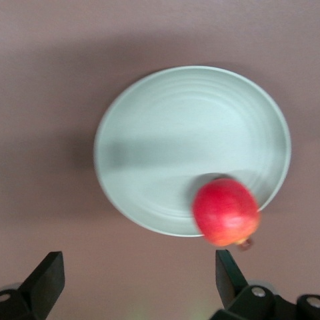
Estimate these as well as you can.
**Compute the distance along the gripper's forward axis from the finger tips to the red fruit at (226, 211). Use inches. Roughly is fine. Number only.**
5

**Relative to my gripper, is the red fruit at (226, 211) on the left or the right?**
right

